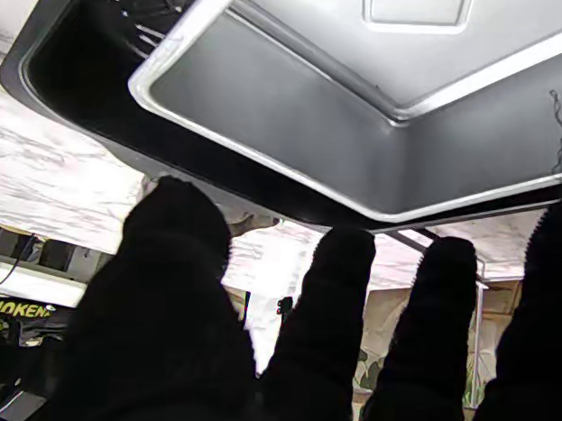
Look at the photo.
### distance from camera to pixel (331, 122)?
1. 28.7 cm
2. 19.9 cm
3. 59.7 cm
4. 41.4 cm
1

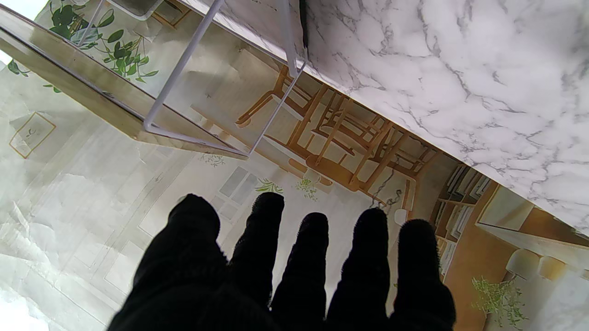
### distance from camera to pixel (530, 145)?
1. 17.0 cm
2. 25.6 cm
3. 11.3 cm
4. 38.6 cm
2

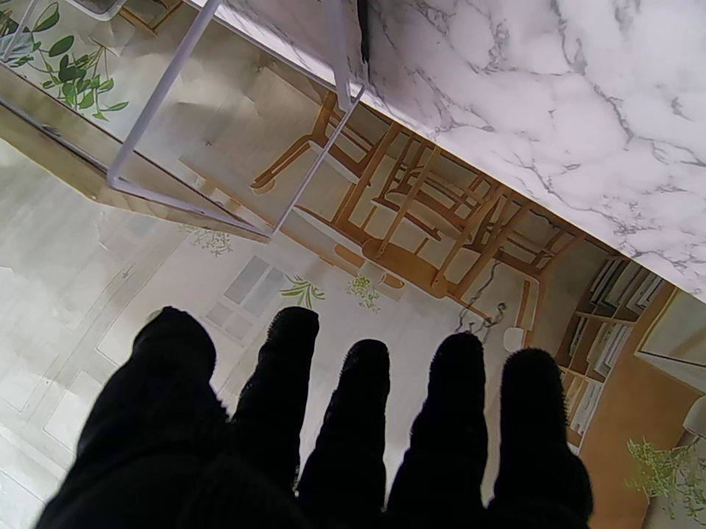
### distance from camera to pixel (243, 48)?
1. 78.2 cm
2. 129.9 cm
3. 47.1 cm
1

